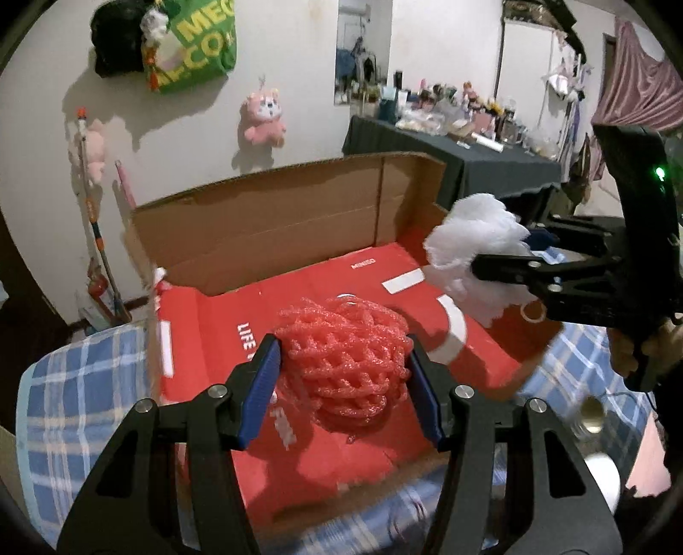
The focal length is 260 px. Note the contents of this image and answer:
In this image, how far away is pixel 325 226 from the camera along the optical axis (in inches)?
12.40

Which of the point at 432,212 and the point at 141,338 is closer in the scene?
the point at 141,338

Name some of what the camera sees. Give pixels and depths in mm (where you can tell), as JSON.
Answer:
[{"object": "mesh ball", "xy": [346, 363]}, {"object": "open cardboard box", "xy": [299, 222], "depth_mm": 293}]

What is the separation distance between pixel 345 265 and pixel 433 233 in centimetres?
17.1

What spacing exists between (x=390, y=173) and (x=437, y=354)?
21.8 cm

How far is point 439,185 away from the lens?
31.8cm

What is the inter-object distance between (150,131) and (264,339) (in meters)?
1.089

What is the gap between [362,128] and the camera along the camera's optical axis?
1.070 meters

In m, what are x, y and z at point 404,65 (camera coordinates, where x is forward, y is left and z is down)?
(1.024, -0.340, -1.071)

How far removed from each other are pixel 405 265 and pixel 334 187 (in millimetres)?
147

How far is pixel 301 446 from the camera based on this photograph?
180mm

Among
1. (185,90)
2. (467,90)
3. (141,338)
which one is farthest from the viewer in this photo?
(467,90)

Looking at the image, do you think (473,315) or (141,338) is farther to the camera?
(141,338)

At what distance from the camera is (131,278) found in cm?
101.6

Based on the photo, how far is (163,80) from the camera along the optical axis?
53.3cm

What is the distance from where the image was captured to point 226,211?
240 millimetres

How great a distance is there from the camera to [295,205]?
27.6 centimetres

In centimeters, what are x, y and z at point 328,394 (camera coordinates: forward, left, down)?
(9.2, 0.4, 4.6)
